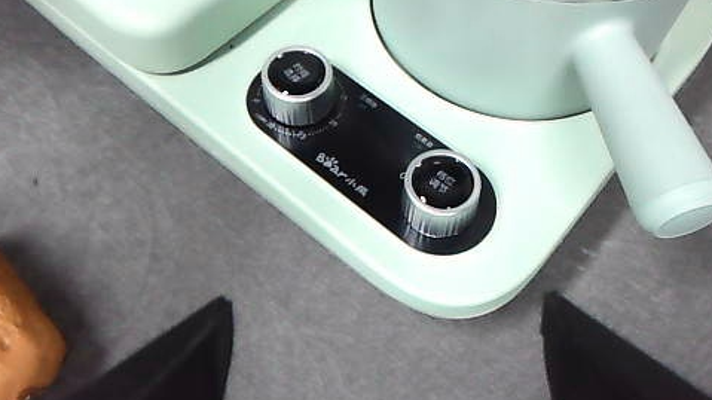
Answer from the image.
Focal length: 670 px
left or right to line up w/ the knob at <442, 180>?
right

how far till the fingertips are even with the knob at <442, 180>
157 millimetres

